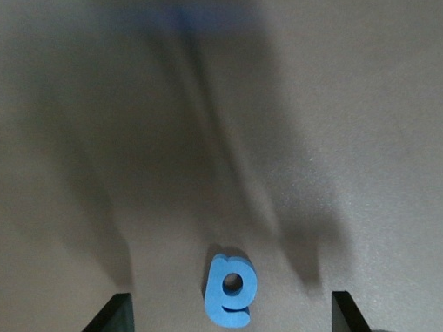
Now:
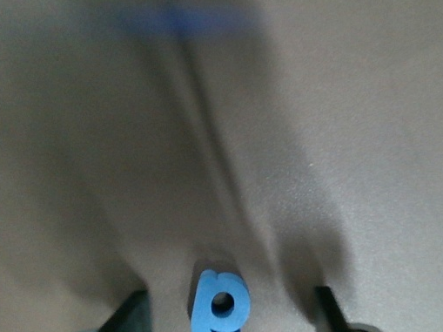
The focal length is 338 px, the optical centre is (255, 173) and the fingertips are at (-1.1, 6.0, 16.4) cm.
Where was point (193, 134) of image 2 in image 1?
[198, 127]
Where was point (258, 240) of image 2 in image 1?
[263, 227]
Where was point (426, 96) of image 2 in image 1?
[416, 96]
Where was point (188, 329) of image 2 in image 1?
[202, 307]
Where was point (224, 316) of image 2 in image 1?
[234, 295]
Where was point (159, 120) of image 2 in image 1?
[164, 113]
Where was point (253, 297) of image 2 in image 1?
[260, 278]
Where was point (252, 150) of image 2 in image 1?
[257, 145]
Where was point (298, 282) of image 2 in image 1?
[300, 266]
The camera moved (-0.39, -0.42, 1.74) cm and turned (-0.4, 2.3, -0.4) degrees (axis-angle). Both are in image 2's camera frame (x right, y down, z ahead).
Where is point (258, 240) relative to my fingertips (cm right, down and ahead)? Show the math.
In image 1: (263, 227)
Lens distortion: small
With the camera's turn undone = (263, 227) rotated by (0.4, -2.3, 0.4) degrees = (249, 225)
Disparity in y = 225 - 240 = -15 px
Pixels from centre = 225 - 173 = 52 px
Depth = (focal length * move down - pixels from centre * move ahead) / disparity = (338 * (-0.42) - 52 * 1.74) / (-15) = (-141.96 - 90.48) / (-15) = -232.44 / (-15) = 15.5 cm
Right of the camera = (x - centre x) * depth / focal length = (258 - 255) * 15.5 / 338 = 0.1 cm
Down from the camera = (y - centre y) * depth / focal length = (240 - 173) * 15.5 / 338 = 3.1 cm
Offset = (right, down, depth) - fingertips = (0.1, 3.1, 15.5) - (-1.1, 6.0, 16.4) = (1.2, -2.9, -0.9) cm
Between the fingers? no
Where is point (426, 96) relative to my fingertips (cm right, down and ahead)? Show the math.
In image 1: (416, 96)
Lens distortion: small
With the camera's turn undone = (416, 96) rotated by (0.4, -2.3, 0.4) degrees = (400, 96)
Disparity in x = 400 - 426 = -26 px
Pixels from centre = 400 - 255 = 145 px
Depth = (focal length * move right - pixels from centre * move ahead) / disparity = (338 * (-0.39) - 145 * 1.74) / (-26) = (-131.82 - 252.3) / (-26) = -384.12 / (-26) = 14.8 cm
Right of the camera = (x - centre x) * depth / focal length = (426 - 255) * 14.8 / 338 = 7.5 cm
Down from the camera = (y - centre y) * depth / focal length = (96 - 173) * 14.8 / 338 = -3.4 cm
Offset = (right, down, depth) - fingertips = (7.5, -3.4, 14.8) - (-1.1, 6.0, 16.4) = (8.6, -9.4, -1.6) cm
Between the fingers? no
